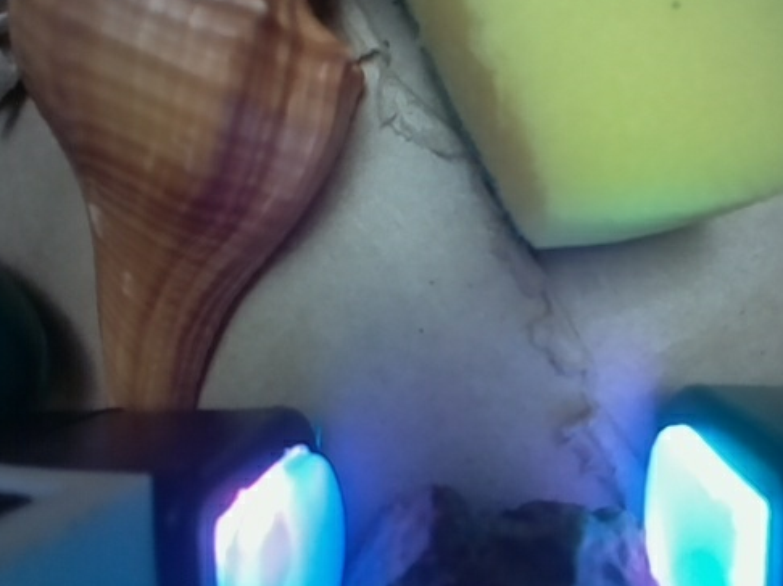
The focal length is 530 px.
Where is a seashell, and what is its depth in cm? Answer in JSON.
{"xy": [174, 100], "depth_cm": 4.3}
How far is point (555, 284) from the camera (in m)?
0.07
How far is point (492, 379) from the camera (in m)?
0.07
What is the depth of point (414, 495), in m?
0.06
